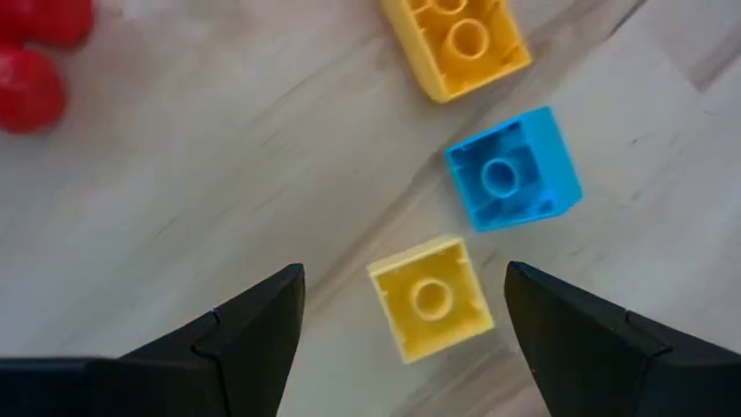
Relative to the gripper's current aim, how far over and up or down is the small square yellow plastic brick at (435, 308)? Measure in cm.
1.0cm to the right and 1.7cm down
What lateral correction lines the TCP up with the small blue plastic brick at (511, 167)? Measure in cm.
3.3cm to the right
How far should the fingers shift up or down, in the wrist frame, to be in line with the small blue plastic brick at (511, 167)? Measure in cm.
2.8cm up
